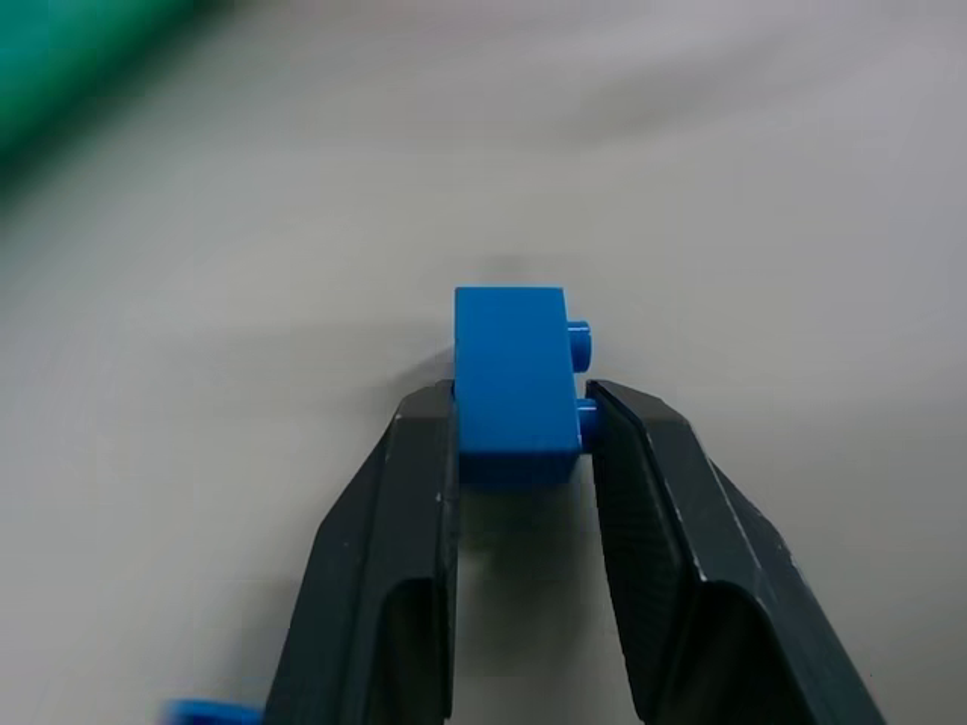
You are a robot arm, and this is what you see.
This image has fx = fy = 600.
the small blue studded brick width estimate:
0.019 meters
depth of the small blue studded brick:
0.091 meters
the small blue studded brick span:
0.034 meters
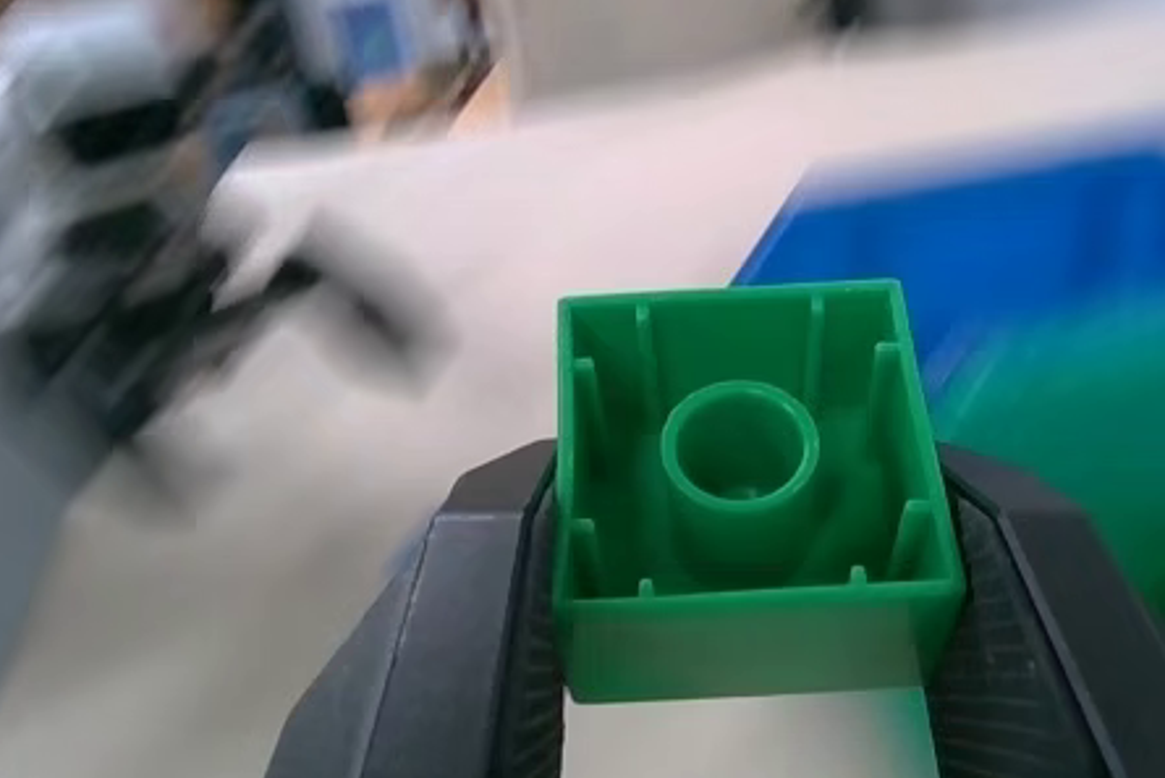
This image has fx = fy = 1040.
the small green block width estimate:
0.031 meters
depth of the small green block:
0.088 meters
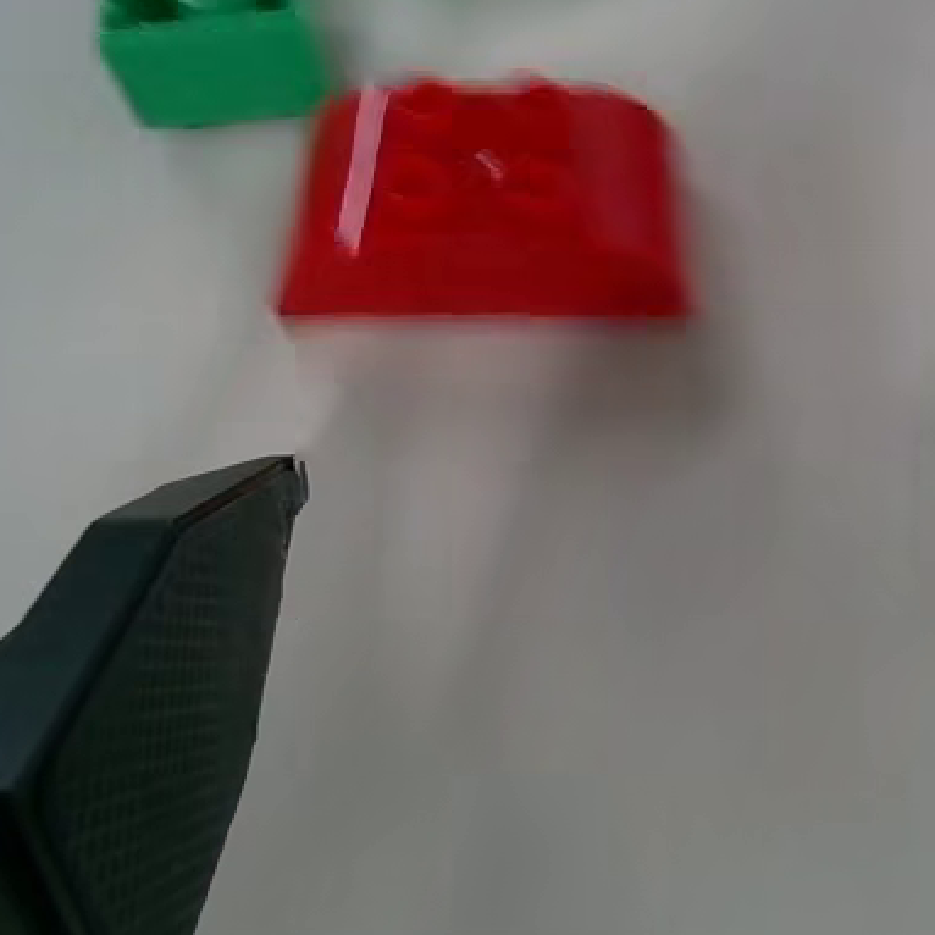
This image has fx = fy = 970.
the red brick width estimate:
0.034 meters
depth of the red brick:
0.136 meters
